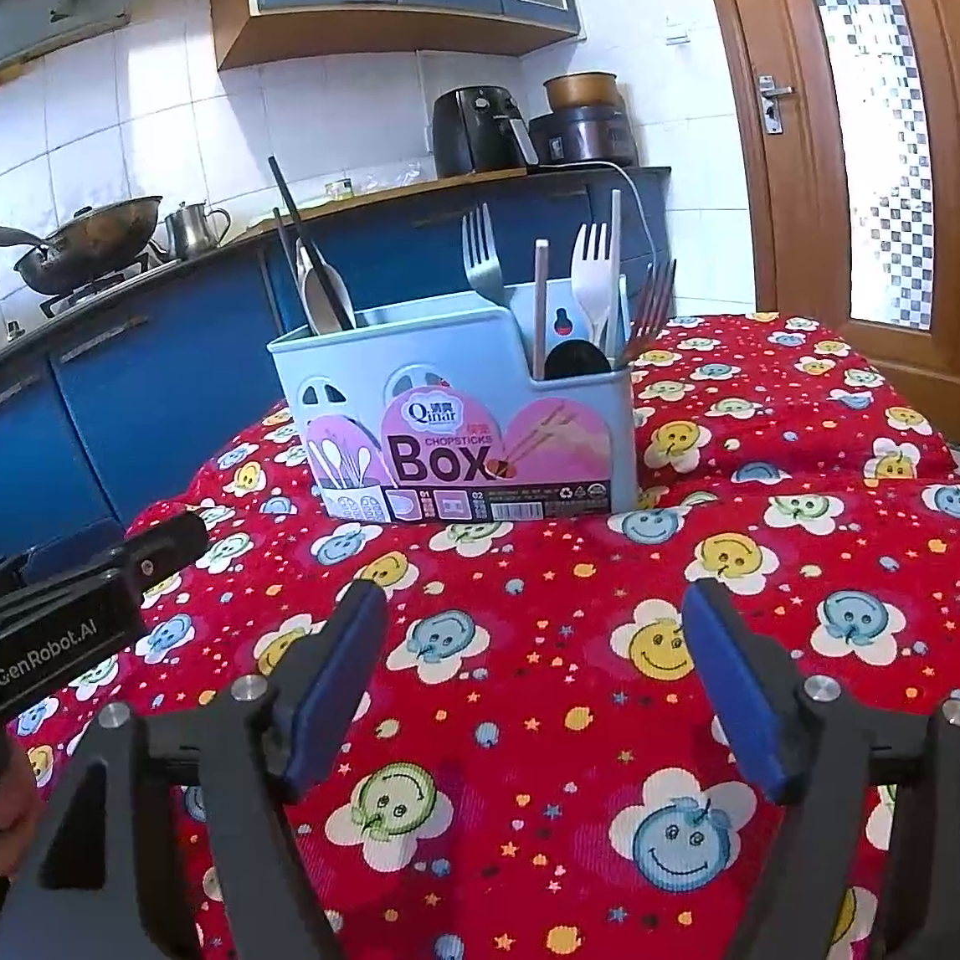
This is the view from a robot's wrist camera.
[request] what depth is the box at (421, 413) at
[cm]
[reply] 24.2cm
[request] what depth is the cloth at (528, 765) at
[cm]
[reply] 13.7cm
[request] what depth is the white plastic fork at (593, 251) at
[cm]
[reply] 25.6cm
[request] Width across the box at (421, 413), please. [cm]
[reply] 12.8cm
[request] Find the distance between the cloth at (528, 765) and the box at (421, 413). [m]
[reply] 0.164m
